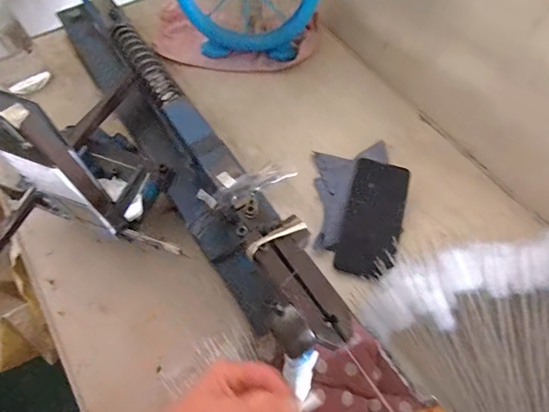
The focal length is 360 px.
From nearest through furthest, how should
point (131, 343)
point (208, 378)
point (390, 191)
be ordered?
1. point (208, 378)
2. point (131, 343)
3. point (390, 191)

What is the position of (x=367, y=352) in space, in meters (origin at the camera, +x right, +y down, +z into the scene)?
(0.094, 0.149, 0.370)

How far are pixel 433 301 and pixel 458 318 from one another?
44 millimetres

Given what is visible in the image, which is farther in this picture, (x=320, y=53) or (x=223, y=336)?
(x=320, y=53)

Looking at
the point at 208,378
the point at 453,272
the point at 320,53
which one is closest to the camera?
the point at 208,378

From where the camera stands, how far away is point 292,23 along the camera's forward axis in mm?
597

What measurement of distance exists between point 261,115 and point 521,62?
355 millimetres

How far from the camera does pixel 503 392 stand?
0.38 meters

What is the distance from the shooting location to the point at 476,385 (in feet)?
1.26

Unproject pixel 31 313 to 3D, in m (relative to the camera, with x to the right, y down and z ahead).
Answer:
(-0.343, 0.151, 0.515)

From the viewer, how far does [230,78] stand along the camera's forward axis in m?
0.63

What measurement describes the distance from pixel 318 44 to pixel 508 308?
50.9 centimetres

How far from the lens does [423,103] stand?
570 millimetres

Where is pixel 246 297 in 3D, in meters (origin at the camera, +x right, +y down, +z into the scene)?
(-0.032, 0.106, 0.424)

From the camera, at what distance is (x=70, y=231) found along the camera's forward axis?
48.8 cm

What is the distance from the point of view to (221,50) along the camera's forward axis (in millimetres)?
655

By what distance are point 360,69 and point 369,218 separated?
0.28 m

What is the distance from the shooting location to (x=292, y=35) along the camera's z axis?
0.61 metres

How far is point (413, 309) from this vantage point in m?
0.39

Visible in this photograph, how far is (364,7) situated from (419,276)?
0.46m

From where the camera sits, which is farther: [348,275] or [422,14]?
[422,14]

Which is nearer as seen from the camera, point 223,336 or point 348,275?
point 223,336

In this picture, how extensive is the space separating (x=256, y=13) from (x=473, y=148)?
44.5cm
